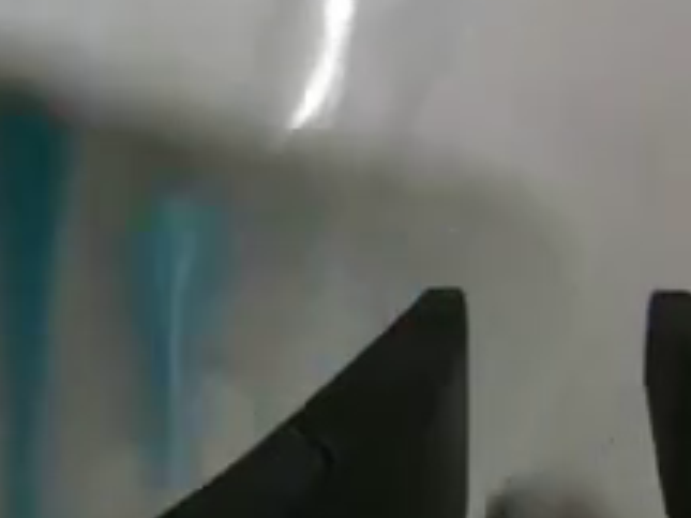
So how far away from us is the spot at (245, 509) in this picture? It's 6.5 centimeters away.
So how far away from us is the spot at (429, 316) in this picture? It's 9.8 centimeters away.
So how far away from us is the spot at (242, 162) in this picture? It's 24.0 centimeters away.
So how far away from us is the spot at (49, 461) in this picture? It's 24.2 centimeters away.
So how far away from us is the spot at (255, 185) in this picture? It's 24.2 centimeters away.
So how far away from us is the spot at (27, 291) in this picture? It's 23.6 centimeters away.
